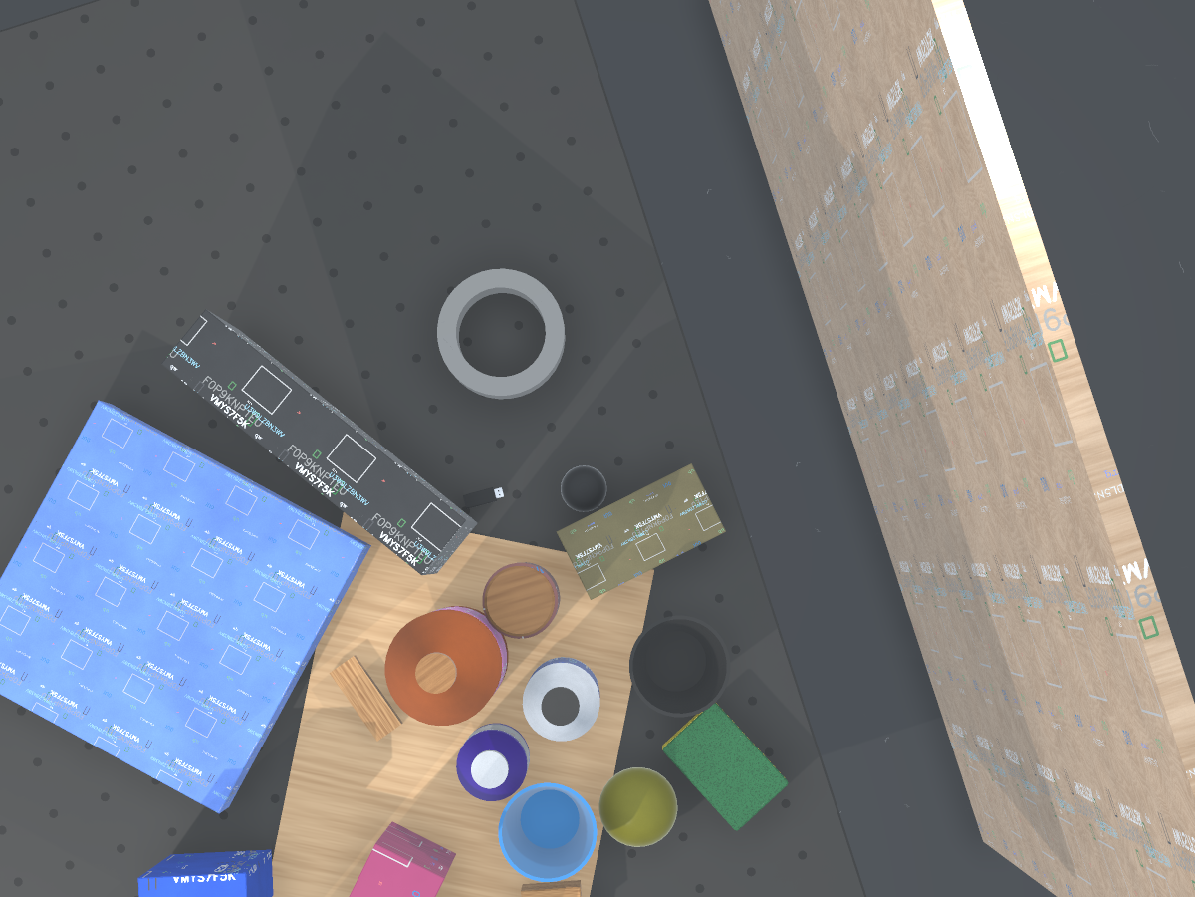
the box at (640, 531) or point (691, 73) farther away:
point (691, 73)
point (946, 110) or point (493, 819) farther away:
point (493, 819)
Euclidean the ball at (637, 806)–point (544, 872) (cm):
10
